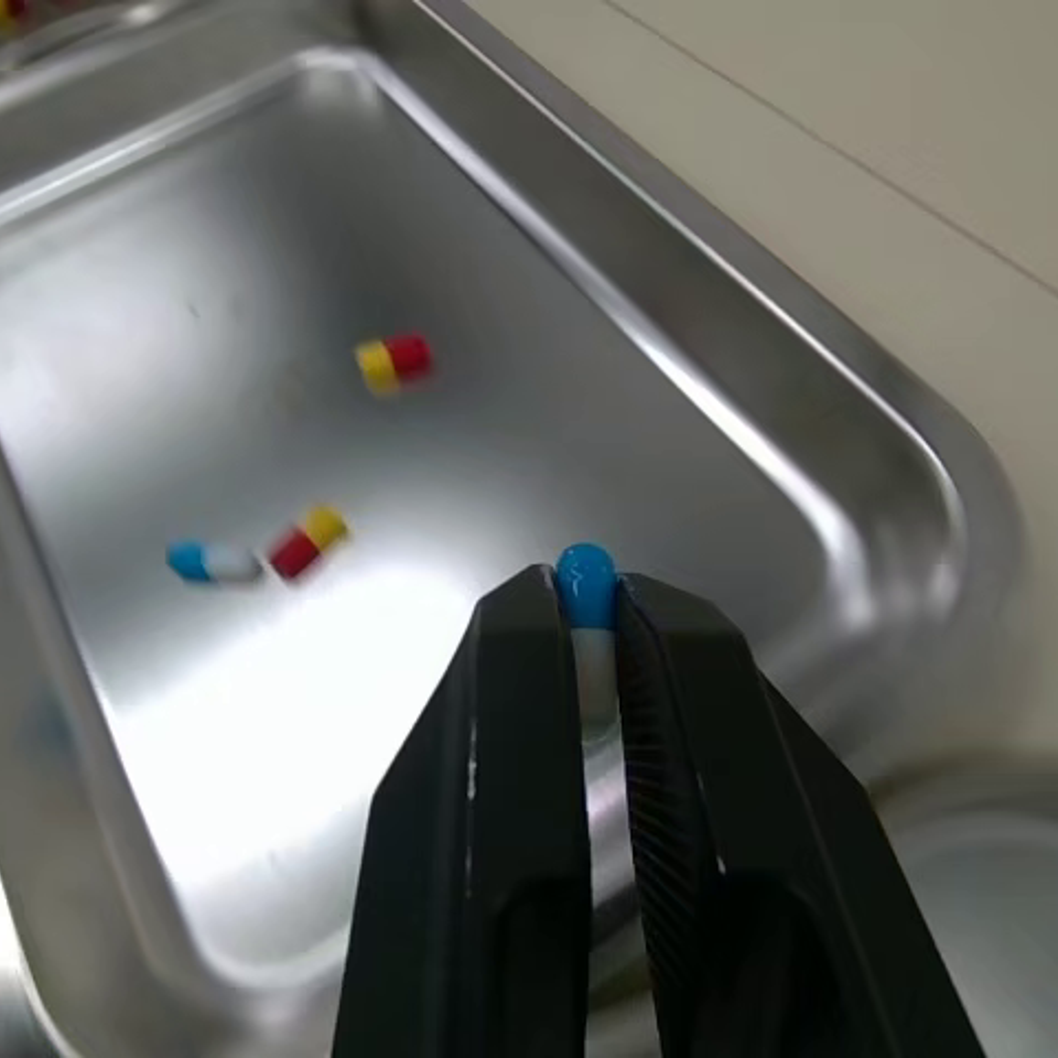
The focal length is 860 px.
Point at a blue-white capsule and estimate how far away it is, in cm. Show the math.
Pixel: (201, 563)
Endpoints: (168, 563), (261, 563)
Apparent size = 261 - 168 = 93 px
Actual size ~ 2.3 cm
Depth = focal length * actual size / apparent size = 860 * 2.3 / 93 = 21.3 cm
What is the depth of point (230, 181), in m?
0.28
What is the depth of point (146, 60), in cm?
28.6
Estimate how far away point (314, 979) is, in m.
0.16
